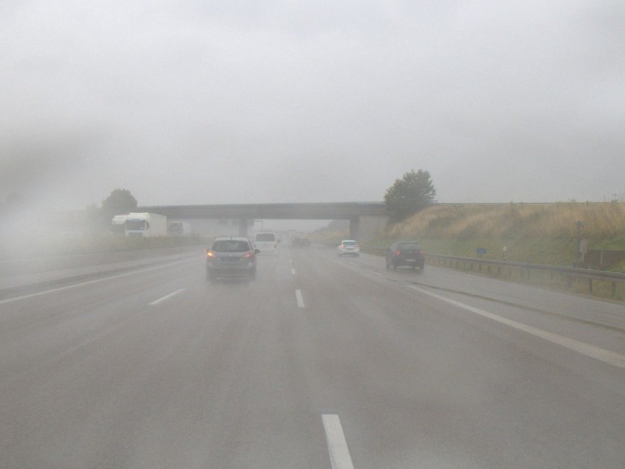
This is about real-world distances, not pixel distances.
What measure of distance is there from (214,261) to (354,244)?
4747 cm

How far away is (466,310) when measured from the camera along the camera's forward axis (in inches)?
712

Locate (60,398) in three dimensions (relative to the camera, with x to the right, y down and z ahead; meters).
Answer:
(-2.33, 1.45, 7.56)

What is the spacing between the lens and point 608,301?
76.7 feet

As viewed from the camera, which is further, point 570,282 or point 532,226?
point 532,226

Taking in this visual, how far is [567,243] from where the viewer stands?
43.3 metres

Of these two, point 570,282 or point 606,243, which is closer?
point 570,282

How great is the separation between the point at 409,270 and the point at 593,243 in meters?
8.95

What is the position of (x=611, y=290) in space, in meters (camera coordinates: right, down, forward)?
(10.10, 1.81, 28.20)

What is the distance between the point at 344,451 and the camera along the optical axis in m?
5.99

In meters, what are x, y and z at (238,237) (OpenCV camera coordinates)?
(-2.44, 0.08, 27.09)

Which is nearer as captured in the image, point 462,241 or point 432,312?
point 432,312

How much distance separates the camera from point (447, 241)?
72863mm

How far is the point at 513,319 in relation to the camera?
16.2 metres

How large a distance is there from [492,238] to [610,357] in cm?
4896

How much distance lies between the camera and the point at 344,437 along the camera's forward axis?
6426mm

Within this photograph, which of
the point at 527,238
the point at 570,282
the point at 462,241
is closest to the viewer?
the point at 570,282

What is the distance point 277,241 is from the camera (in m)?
61.5

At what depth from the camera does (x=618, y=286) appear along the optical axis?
2792 cm

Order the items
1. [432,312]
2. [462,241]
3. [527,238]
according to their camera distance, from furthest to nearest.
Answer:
[462,241]
[527,238]
[432,312]

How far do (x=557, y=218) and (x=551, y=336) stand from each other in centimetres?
3818

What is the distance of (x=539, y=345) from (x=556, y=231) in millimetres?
36358

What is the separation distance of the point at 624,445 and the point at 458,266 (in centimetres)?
4585
